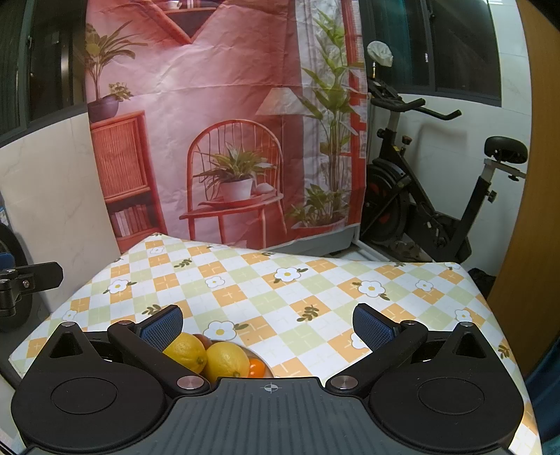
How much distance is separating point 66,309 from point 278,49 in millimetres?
1149

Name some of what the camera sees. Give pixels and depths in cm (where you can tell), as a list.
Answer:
- small orange fruit (257,368): 31.4 cm
- pink printed backdrop (216,123): 90.3 cm
- red fruit (202,338)
- exercise bike (441,231): 100.6 cm
- checked floral cloth (280,291): 51.5 cm

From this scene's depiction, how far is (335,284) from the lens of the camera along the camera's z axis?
0.520 m

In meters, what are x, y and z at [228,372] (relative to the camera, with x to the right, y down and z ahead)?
(-0.044, 0.141, 0.263)

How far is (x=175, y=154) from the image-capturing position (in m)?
0.885

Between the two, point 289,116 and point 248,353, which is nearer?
point 248,353

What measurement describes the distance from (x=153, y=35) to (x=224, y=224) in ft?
2.755

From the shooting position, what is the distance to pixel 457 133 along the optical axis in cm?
102.8

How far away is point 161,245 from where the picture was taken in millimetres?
715

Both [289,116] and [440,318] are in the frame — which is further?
[289,116]

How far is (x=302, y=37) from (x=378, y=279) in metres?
1.034

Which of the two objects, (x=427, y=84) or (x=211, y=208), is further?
(x=427, y=84)

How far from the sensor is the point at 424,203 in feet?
3.563

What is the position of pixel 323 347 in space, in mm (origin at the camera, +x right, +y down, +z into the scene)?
(85, 159, 379)

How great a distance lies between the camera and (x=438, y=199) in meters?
1.265

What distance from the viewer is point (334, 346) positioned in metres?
0.377

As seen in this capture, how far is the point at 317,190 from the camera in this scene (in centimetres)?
123.2

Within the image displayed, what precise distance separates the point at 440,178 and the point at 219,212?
47.89 inches
